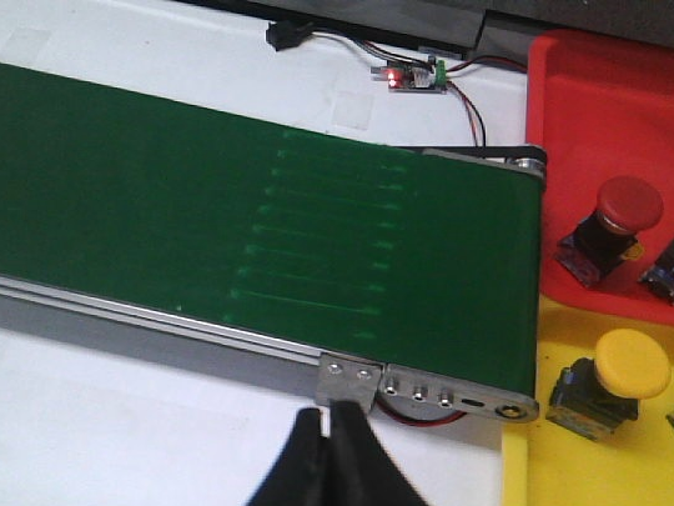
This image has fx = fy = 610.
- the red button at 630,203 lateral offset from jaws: Right: 7 in
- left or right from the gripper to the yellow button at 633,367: Right
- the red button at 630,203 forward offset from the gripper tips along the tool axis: 10 in
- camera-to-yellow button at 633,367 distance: 12 in
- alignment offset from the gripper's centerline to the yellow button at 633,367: Right: 6 in, down: 3 in
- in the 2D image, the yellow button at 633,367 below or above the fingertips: Above
